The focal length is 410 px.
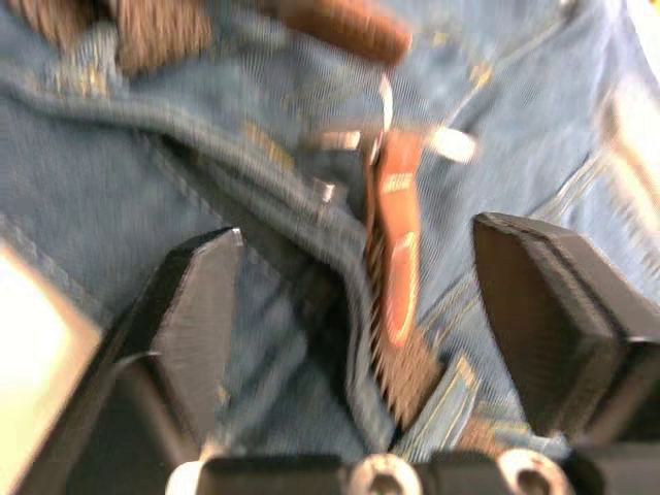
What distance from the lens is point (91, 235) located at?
95mm

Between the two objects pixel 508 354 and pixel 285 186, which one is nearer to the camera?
pixel 508 354

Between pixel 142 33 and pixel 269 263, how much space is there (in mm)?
69

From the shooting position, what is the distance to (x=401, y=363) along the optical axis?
0.12m

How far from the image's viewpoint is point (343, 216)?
4.46 inches

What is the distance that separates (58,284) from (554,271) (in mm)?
102

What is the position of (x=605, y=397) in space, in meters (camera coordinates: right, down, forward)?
(0.043, 0.024, 0.061)

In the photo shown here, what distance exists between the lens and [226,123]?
0.377 feet

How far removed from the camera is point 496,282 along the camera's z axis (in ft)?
0.28

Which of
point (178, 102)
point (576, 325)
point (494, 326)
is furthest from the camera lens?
point (178, 102)

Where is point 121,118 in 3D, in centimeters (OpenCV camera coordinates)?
(-5.1, -3.1, 10.0)

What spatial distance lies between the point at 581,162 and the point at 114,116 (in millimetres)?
247

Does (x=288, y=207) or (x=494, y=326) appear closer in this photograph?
(x=494, y=326)

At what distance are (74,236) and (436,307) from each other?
0.356 feet

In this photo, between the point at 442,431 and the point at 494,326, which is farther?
the point at 442,431

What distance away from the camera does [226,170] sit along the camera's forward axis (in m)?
0.11

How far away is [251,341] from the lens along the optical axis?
0.10 meters

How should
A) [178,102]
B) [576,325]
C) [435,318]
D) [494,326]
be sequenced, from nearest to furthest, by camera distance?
[576,325] < [494,326] < [178,102] < [435,318]

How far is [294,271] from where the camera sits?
114 mm

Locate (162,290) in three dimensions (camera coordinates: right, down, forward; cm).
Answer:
(-2.8, 0.8, 6.9)

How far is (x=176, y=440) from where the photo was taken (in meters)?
0.07
